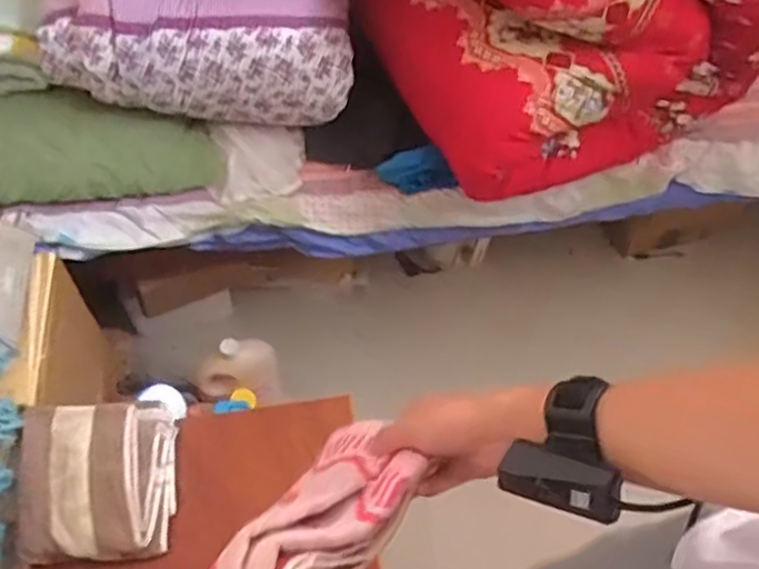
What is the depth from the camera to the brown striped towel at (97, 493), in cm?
88.2
